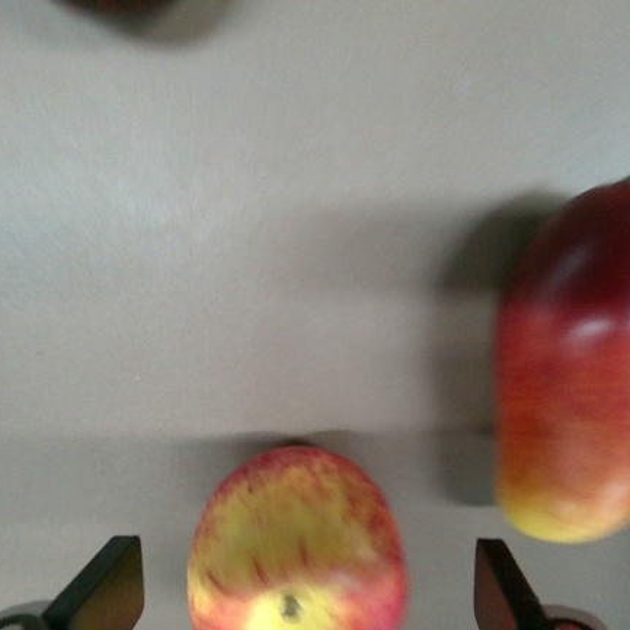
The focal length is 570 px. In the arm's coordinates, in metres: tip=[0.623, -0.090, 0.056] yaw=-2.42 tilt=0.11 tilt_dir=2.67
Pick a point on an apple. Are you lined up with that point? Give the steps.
Apple: pixel (297, 568)
Spot straight below the gripper: (308, 568)
Gap right in the image ≈ -0.003 m
Gap up in the image ≈ 0.003 m
Image right, in the arm's axes = (cos(yaw), sin(yaw)) = (cos(-2.42), sin(-2.42)) = (-0.751, -0.661)
Image up, in the arm's axes = (-sin(yaw), cos(yaw)) = (0.661, -0.751)
Move = gap right × image right + gap up × image up = -0.003 × (-0.751, -0.661) + 0.003 × (0.661, -0.751) = (0.004, 0.000) m
New position = tip + move = (0.623, -0.090) + (0.004, 0.000) = (0.627, -0.090) m
Length of the move = √(0.004² + 0.000²) = 0.004 m
Lined up (within 0.02 m)? 0.004 < 0.02, so yes
